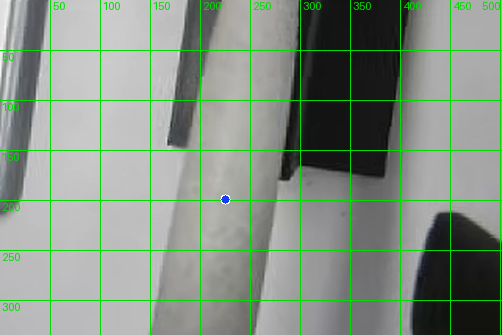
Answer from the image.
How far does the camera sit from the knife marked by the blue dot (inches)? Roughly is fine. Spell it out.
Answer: five inches
